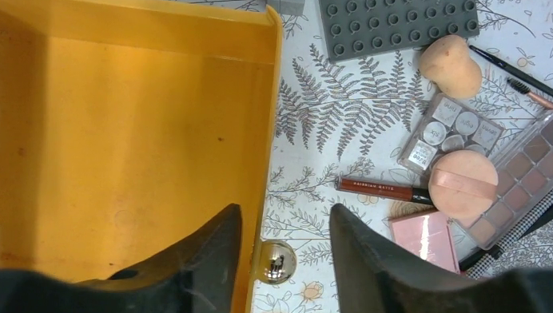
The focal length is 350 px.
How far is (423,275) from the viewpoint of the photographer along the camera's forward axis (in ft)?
0.232

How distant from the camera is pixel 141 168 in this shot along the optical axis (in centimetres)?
20.1

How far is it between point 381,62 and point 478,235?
0.180m

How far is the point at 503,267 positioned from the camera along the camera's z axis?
0.306 m

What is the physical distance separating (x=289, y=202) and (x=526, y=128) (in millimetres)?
223

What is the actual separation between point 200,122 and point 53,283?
0.549 ft

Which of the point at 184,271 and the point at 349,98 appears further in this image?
the point at 349,98

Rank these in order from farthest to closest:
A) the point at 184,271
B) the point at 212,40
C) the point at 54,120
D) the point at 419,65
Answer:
the point at 419,65 > the point at 54,120 > the point at 212,40 > the point at 184,271

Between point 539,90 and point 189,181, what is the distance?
30.9cm

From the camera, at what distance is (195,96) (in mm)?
199

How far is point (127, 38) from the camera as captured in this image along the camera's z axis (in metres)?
0.181

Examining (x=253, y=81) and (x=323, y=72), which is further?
(x=323, y=72)

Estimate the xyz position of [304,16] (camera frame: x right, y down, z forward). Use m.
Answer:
(0.023, -0.118, 0.295)

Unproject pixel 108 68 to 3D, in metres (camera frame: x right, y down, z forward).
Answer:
(-0.094, -0.049, 0.196)

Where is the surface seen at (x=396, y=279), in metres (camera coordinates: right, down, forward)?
(0.024, 0.025, 0.067)

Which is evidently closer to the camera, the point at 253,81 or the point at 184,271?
the point at 184,271

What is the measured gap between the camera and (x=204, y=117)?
7.89 inches

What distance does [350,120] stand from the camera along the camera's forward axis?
302mm

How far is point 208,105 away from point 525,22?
0.935 feet

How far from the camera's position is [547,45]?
29.6 cm

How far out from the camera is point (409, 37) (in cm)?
28.6

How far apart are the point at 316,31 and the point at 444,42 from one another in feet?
0.336

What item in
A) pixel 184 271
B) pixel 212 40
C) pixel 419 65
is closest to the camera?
pixel 184 271
